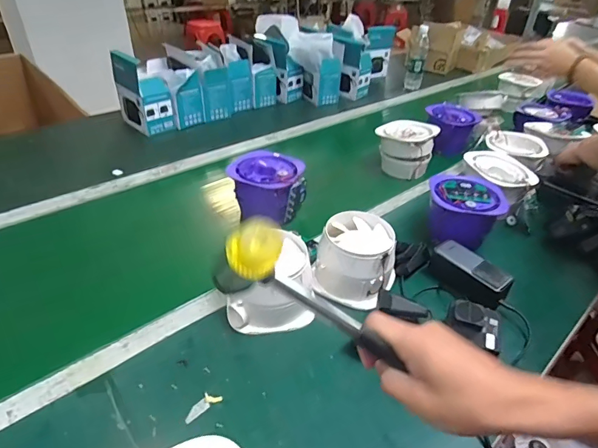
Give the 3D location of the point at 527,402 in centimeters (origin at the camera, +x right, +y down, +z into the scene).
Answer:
(15.7, 12.2, 26.8)

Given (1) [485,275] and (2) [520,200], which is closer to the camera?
(1) [485,275]

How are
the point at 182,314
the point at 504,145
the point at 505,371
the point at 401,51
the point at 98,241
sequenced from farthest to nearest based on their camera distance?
the point at 401,51
the point at 504,145
the point at 98,241
the point at 182,314
the point at 505,371

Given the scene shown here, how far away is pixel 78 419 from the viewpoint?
1.618ft

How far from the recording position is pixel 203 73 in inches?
43.00

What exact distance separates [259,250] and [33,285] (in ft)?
2.027

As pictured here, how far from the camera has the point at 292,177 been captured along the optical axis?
0.779m

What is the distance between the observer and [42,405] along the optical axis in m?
0.506

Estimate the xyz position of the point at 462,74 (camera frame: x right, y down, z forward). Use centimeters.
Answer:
(72.0, -65.5, 172.5)

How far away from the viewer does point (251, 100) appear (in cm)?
126.6

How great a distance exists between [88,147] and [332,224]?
2.948 ft

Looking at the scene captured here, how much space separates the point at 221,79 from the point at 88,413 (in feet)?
2.980

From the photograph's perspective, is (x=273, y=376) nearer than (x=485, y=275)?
Yes

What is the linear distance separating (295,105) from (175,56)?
0.407 meters

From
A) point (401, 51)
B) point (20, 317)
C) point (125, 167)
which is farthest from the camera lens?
point (401, 51)

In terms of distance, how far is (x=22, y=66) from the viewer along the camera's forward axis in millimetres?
1525

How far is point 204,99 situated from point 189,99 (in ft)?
0.173

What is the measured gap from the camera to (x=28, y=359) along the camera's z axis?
0.680m

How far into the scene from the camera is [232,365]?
55.4 cm

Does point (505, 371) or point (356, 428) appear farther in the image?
point (356, 428)

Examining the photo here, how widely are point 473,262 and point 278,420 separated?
388 millimetres

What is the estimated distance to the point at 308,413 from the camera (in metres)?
0.506

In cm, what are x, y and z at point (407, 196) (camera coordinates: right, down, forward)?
(24.6, -6.4, 90.2)
